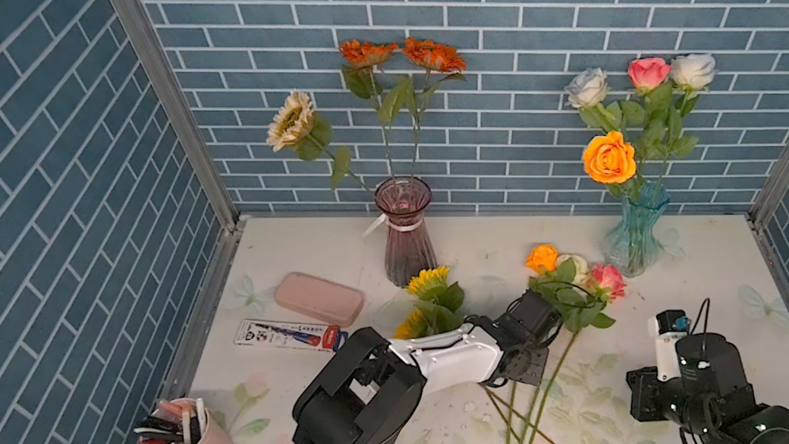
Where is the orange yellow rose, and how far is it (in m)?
(608, 158), 0.827 m
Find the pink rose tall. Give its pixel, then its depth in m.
(650, 74), 0.952 m
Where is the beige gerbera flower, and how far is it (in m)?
(294, 127), 0.766 m
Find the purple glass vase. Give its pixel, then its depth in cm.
(405, 199), 101.1 cm
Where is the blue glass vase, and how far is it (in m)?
(633, 245), 1.083 m
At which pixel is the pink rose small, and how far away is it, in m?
(607, 283), 1.067 m
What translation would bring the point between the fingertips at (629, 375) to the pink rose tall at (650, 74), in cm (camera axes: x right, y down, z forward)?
6.7, -49.1, 11.3
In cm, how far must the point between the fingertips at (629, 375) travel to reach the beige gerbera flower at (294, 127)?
60.1
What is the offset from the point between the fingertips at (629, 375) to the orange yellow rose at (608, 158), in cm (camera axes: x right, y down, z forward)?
-3.5, -32.4, -1.2
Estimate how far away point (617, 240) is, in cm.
108.1
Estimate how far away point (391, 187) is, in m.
0.992
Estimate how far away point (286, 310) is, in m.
1.083
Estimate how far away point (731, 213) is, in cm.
126.6
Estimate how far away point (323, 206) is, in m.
1.262
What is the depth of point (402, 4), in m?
0.910
